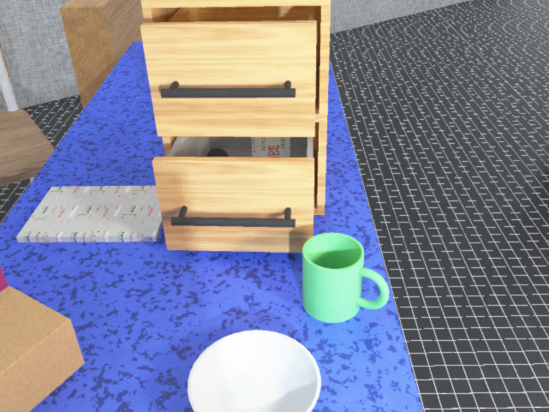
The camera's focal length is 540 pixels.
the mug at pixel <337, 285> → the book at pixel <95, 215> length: 41.6 centimeters.
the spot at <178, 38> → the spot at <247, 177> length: 18.3 centimeters.
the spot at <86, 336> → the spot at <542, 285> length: 137.1 centimeters.
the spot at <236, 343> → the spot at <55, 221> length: 39.2 centimeters.
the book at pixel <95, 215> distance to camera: 83.2 centimeters.
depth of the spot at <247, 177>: 67.7 centimeters.
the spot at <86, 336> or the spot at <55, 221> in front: The spot at <86, 336>.
